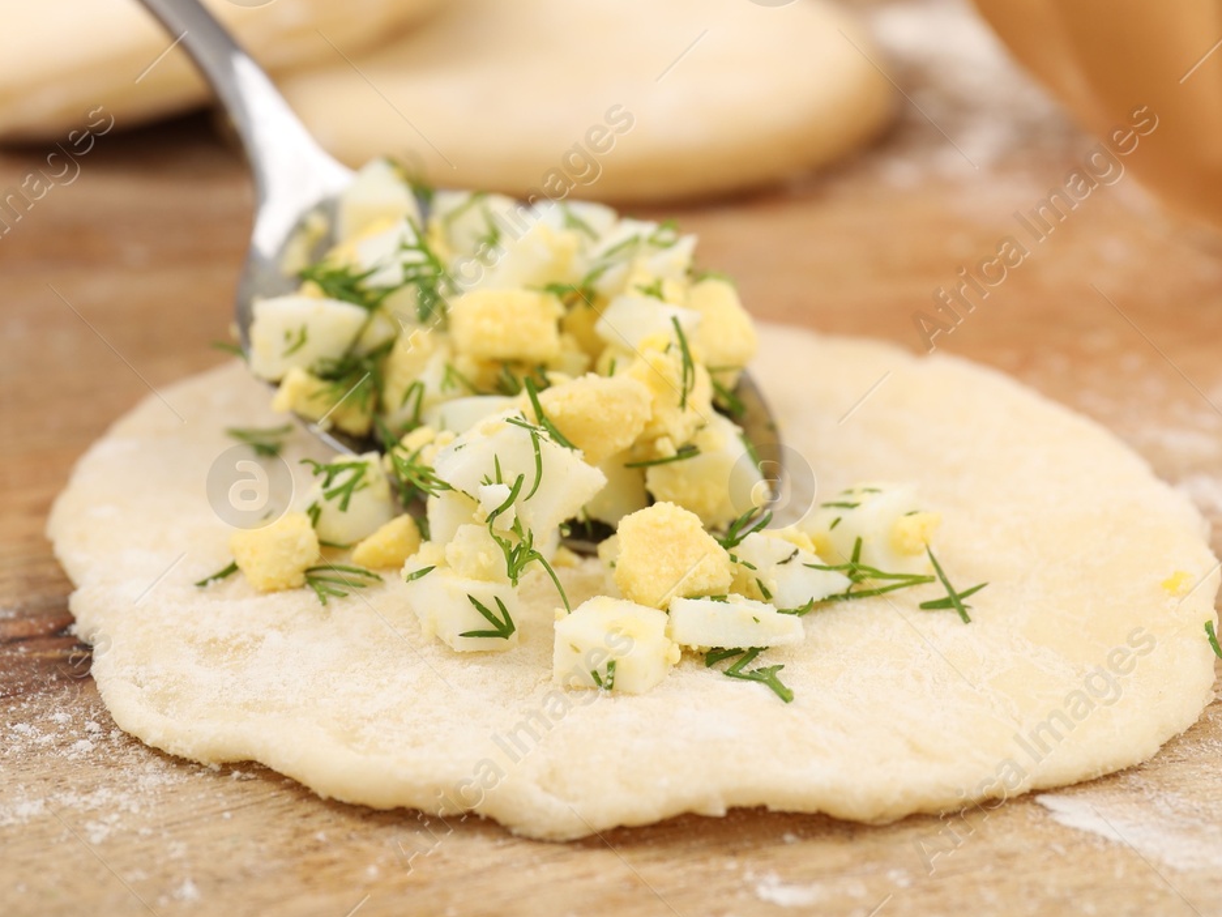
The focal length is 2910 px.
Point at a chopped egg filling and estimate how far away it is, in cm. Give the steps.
Position in the image: (546, 446)
Endpoints: (257, 302), (966, 615)
Apparent size = sqrt((966 - 257)^2 + (615 - 302)^2) = 775 px
Real size ≈ 8.8 cm
Depth = focal length * real size / apparent size = 2910 * 8.8 / 775 = 33.0 cm
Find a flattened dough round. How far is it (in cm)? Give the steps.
Position in the image: (692, 721)
Endpoints: (90, 638), (1210, 613)
Apparent size = sqrt((1210 - 90)^2 + (638 - 613)^2) = 1120 px
Real size ≈ 12.2 cm
Depth = focal length * real size / apparent size = 2910 * 12.2 / 1120 = 31.7 cm
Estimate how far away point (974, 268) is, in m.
0.419
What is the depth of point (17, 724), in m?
0.316
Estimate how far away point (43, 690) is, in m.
0.322
